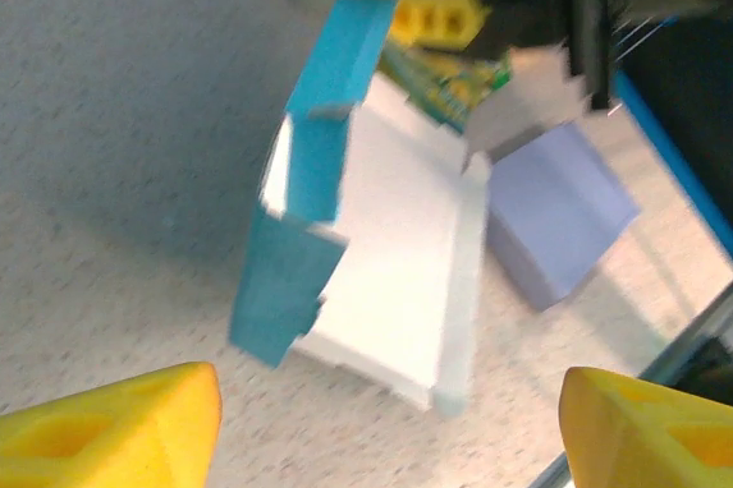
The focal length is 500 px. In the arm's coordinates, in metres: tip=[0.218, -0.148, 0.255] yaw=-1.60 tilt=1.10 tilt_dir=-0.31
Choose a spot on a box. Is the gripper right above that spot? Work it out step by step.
Box: at (402, 230)
Spot straight below the gripper: (179, 470)
Gap right in the picture: about 0.123 m
Gap up in the picture: about 0.170 m
Picture right, in the arm's axes = (cos(yaw), sin(yaw)) = (cos(-1.60), sin(-1.60)) = (-0.029, -1.000)
Picture up, in the arm's axes = (-sin(yaw), cos(yaw)) = (1.000, -0.029)
Move = gap right * picture right + gap up * picture up = 0.123 * (-0.029, -1.000) + 0.170 * (1.000, -0.029) = (0.166, -0.128) m
Target = tip + move = (0.218, -0.148) + (0.166, -0.128) = (0.384, -0.276) m
Length of the move = sqrt(0.166^2 + (-0.128)^2) = 0.210 m
Lined up (within 0.02 m)? 0.210 >= 0.02, so no
